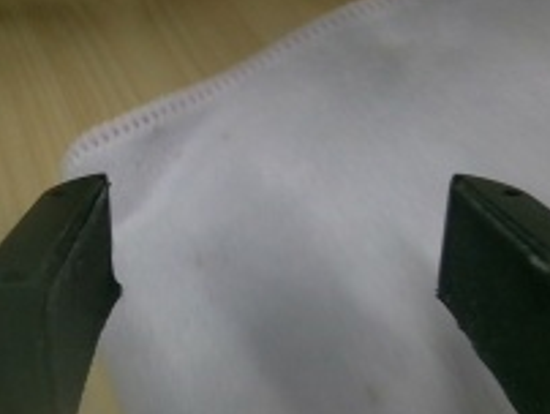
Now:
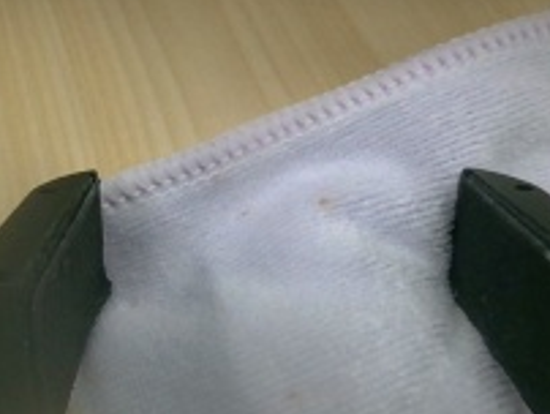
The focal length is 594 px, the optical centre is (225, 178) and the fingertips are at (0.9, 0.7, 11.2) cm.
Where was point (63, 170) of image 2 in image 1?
[75, 175]
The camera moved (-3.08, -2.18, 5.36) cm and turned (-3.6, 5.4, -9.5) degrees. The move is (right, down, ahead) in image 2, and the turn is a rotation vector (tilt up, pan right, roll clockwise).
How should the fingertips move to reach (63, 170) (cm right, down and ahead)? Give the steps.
Match in image 1: (75, 175)
Lens distortion: small
With the camera's turn undone = (75, 175) rotated by (3.6, -5.4, 9.5) degrees = (19, 107)
Shift in y = 107 − 170 = -63 px
Pixels from centre = 107 − 178 = -71 px
Depth = (focal length × move down − pixels from centre × move ahead) / shift = (594 × (-2.18) − (-71) × 5.36) / (-63) = (-1294.92 − (-380.56)) / (-63) = -914.36 / (-63) = 14.5 cm
Right of the camera = (x − centre x) × depth / focal length = (63 − 225) × 14.5 / 594 = -4.0 cm
Down from the camera = (y − centre y) × depth / focal length = (170 − 178) × 14.5 / 594 = -0.2 cm
From the fingertips = (right, down, depth) − fingertips = (-4.0, -0.2, 14.5) − (0.9, 0.7, 11.2) = (-4.9, -0.9, 3.3) cm
Is that point where the fingertips would close? no
